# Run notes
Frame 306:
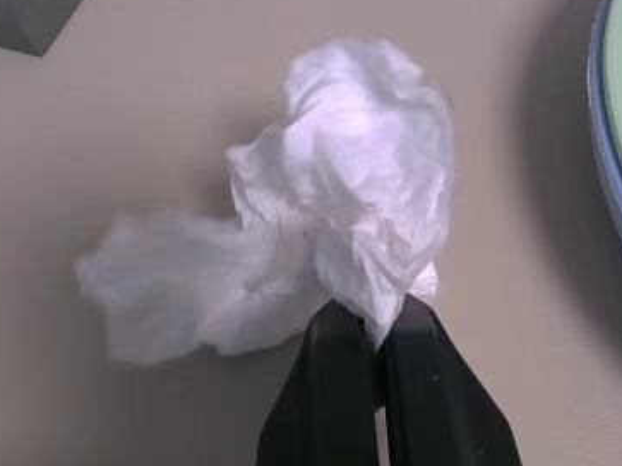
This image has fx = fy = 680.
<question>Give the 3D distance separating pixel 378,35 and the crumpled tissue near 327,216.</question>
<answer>Approximately 8.6 centimeters.</answer>
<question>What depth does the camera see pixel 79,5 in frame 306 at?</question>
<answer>18.5 centimeters.</answer>
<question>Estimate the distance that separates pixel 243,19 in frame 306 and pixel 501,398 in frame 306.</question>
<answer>Roughly 11.8 centimeters in a straight line.</answer>
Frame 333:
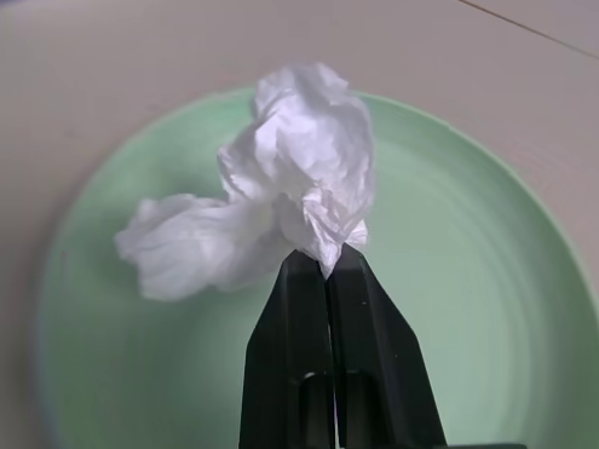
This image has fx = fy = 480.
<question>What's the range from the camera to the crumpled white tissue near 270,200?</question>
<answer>Looks like 12.3 centimeters.</answer>
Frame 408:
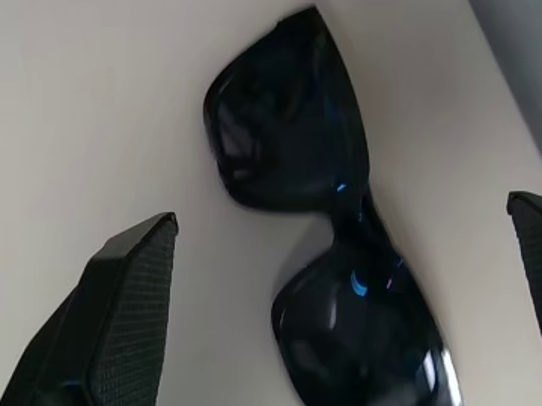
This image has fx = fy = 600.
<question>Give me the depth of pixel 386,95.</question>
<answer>I'd estimate 20.9 centimeters.</answer>
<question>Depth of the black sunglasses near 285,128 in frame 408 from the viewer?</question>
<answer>The black sunglasses near 285,128 in frame 408 sits about 18.8 centimeters away.</answer>
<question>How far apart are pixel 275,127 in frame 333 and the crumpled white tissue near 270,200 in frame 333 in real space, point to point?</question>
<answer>Approximately 1.9 centimeters.</answer>
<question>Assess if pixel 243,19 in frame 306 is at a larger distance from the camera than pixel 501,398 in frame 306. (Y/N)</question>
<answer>Y</answer>
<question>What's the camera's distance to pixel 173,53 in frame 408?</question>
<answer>That's 21.1 centimeters.</answer>
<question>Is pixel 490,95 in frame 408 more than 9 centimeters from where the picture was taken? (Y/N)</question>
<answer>Y</answer>
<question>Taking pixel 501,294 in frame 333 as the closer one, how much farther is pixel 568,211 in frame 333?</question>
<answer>Around 4.7 centimeters deeper.</answer>
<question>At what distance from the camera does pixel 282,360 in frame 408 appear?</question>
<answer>It's roughly 19.7 centimeters from the lens.</answer>
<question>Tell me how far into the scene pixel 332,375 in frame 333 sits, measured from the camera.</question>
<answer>Maybe 8.4 centimeters.</answer>
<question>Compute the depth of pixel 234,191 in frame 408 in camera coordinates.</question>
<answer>That's 19.2 centimeters.</answer>
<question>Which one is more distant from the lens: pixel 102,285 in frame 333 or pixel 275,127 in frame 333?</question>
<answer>Looks like pixel 102,285 in frame 333.</answer>
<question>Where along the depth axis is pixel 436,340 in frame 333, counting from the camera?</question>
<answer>Around 17.9 centimeters.</answer>
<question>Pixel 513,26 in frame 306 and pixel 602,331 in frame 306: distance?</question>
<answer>Somewhere around 9.0 centimeters.</answer>
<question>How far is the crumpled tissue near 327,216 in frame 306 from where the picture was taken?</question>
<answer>It's about 11.2 centimeters away.</answer>
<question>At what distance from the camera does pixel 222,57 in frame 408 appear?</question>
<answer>Estimated at 21.0 centimeters.</answer>
